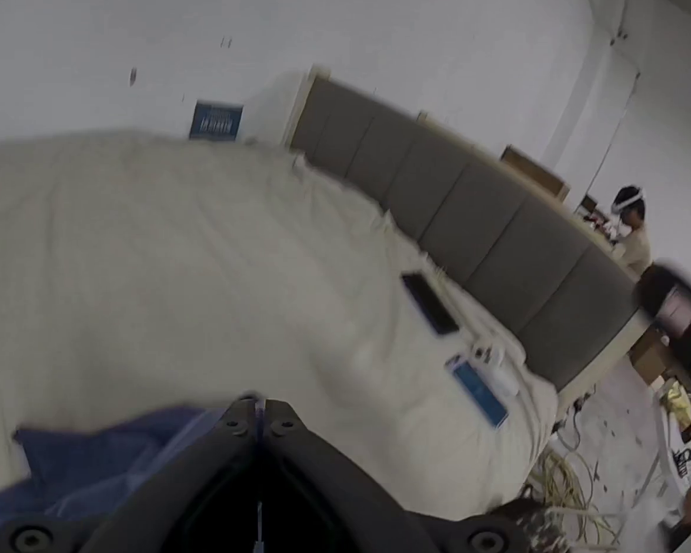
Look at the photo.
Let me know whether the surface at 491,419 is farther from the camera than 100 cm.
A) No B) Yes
A
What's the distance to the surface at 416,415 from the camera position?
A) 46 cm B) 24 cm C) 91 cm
A
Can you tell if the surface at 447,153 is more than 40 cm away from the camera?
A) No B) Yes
B
